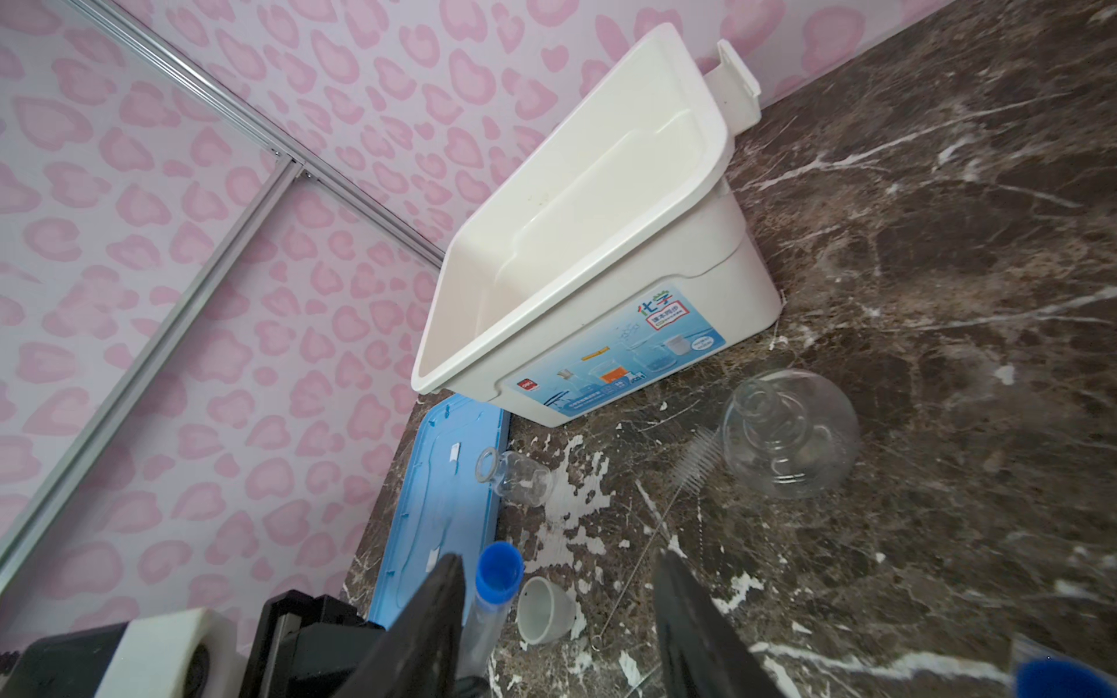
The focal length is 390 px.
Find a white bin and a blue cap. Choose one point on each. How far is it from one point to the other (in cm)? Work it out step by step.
White bin: at (603, 277), depth ≈ 26.7 cm
Blue cap: at (502, 561), depth ≈ 12.9 cm
Gap across the image ≈ 12.2 cm
Depth gap = 26.7 - 12.9 = 13.8 cm
Distance = √(gap across the image² + depth gap²) = √(12.2² + 13.8²) = 18.4 cm
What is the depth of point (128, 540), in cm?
56.9
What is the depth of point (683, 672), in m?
0.075
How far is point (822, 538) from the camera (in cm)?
24.5
